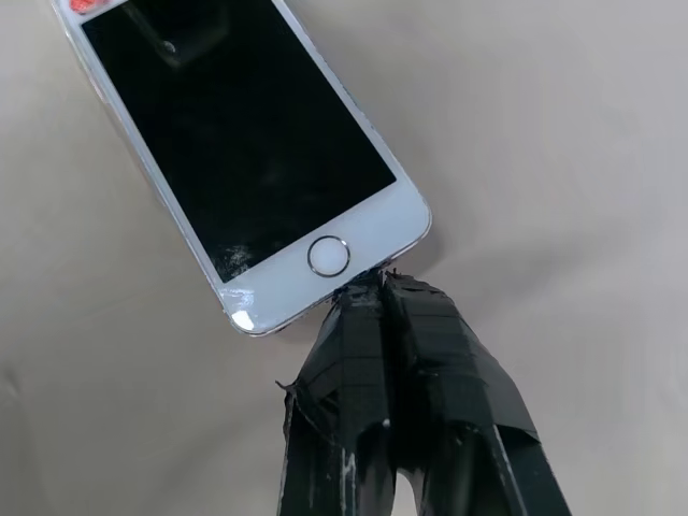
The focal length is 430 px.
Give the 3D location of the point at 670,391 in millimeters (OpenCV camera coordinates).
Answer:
(92, 37, 117)

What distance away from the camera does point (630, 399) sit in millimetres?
116

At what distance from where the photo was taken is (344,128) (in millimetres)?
107

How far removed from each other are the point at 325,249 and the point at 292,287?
0.038 ft

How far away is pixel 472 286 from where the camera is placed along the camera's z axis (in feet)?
0.388

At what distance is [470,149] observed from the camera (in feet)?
0.411

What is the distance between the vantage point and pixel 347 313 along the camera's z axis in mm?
76

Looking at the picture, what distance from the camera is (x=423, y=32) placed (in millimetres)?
133

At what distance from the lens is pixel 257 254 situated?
10.0cm

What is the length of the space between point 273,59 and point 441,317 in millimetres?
81

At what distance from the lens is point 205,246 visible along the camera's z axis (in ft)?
0.329

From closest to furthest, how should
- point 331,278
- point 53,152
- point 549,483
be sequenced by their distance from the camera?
point 549,483
point 331,278
point 53,152

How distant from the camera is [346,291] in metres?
0.083

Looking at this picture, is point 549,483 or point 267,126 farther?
point 267,126

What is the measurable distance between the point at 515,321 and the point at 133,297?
10.5 centimetres

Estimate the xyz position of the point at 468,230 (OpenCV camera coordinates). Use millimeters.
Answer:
(36, -8, 120)

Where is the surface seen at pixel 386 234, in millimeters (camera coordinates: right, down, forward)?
(11, -5, 103)

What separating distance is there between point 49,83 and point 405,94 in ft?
0.353

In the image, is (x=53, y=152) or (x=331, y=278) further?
(x=53, y=152)

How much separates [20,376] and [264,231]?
3.34 inches

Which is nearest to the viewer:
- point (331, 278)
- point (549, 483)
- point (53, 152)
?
point (549, 483)

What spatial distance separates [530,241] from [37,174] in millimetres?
147
